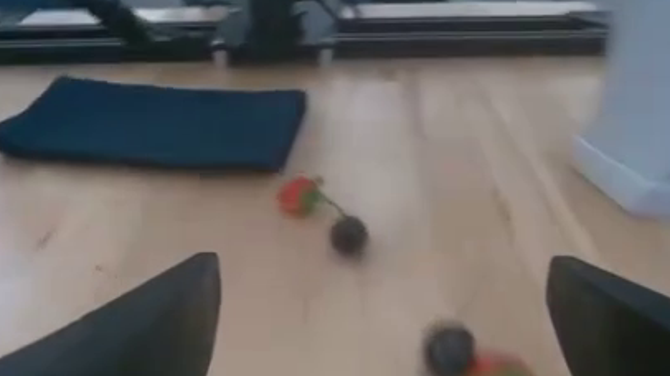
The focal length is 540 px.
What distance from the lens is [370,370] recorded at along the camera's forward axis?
9.73 inches

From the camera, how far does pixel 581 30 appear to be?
1.876ft

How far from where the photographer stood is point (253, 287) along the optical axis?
29.2cm

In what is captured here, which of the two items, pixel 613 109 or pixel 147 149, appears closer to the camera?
pixel 613 109

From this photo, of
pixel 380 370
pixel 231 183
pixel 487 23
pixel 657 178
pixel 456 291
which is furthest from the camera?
pixel 487 23

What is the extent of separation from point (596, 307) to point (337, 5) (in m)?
0.529

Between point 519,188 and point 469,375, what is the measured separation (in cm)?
17.1

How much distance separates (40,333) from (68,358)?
234 millimetres

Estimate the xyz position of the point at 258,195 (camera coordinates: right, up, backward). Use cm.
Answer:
(-5.2, -0.5, -36.4)

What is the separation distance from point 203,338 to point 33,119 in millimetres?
375

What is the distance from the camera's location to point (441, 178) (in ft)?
1.239

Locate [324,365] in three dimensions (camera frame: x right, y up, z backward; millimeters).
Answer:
(-5, -83, -249)

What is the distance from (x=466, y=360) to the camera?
0.760 feet

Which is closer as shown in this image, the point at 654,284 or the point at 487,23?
the point at 654,284

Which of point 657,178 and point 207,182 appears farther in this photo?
point 207,182

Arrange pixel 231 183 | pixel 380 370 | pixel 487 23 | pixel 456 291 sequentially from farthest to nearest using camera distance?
pixel 487 23, pixel 231 183, pixel 456 291, pixel 380 370

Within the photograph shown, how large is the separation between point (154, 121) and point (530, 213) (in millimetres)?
285

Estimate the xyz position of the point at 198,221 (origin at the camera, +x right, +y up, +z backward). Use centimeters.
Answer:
(-8.6, -2.2, -34.0)

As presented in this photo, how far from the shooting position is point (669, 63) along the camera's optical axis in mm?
299

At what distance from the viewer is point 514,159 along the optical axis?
1.311ft

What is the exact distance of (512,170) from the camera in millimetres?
387

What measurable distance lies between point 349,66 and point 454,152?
0.616ft

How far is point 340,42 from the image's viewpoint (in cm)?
55.4
